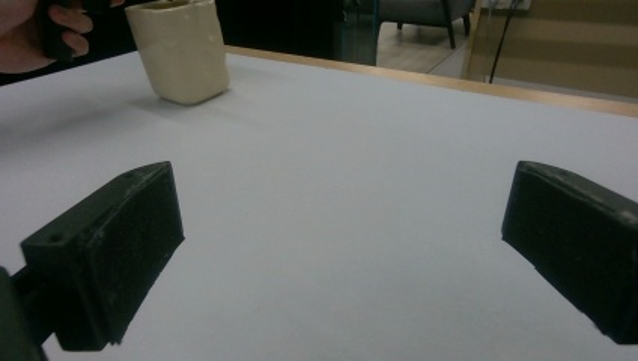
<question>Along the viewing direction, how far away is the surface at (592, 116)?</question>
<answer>13.1 in</answer>
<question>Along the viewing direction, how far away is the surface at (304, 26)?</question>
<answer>59.0 in</answer>
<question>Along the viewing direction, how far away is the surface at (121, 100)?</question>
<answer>17.1 in</answer>
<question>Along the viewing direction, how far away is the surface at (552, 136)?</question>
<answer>12.0 in</answer>
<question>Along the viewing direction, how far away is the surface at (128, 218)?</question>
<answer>2.7 in</answer>
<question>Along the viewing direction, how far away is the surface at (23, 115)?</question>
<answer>16.0 in</answer>
